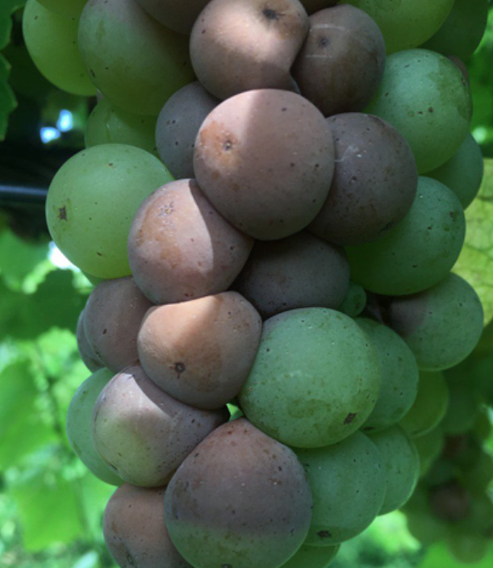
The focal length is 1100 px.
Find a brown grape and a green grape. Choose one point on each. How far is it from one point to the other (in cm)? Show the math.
Brown grape: pixel (265, 161), depth: about 11.4 cm
Green grape: pixel (311, 378), depth: about 11.6 cm
Difference across the image: about 2.3 cm
Depth difference = 11.6 - 11.4 = 0.2 cm
Straight-line distance = sqrt(difference across the image^2 + depth difference^2) = sqrt(2.3^2 + 0.2^2) = 2.3 cm
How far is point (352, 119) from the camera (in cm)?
12.2
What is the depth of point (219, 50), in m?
0.121
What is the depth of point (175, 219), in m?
0.117
